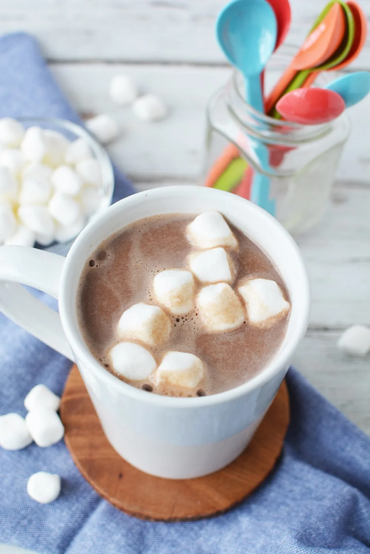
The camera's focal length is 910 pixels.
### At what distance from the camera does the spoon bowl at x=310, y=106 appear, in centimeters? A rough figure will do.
41 cm

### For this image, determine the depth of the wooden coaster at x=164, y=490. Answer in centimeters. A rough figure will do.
41 cm

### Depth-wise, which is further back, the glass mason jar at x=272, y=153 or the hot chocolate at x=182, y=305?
the glass mason jar

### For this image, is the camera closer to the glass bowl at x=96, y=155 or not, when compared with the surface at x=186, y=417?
nope

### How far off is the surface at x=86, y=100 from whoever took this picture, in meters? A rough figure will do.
0.55 m

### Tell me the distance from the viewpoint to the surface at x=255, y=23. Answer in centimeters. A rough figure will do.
44 cm

